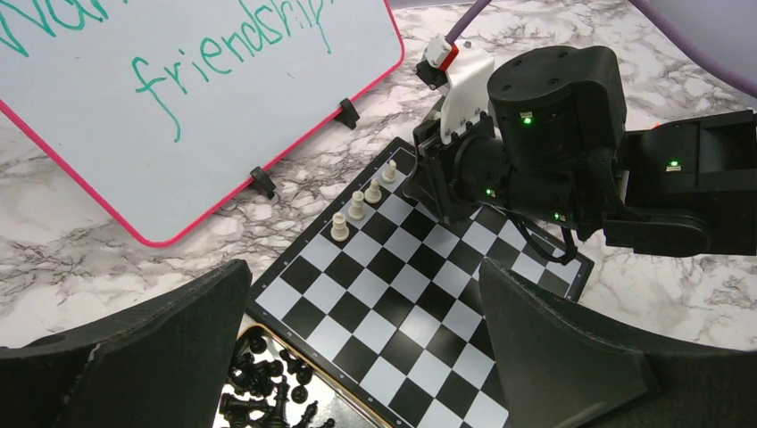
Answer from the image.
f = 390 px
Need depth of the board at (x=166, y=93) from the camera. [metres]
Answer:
roughly 0.367 m
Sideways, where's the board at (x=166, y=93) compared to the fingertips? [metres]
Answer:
left by 0.197 m
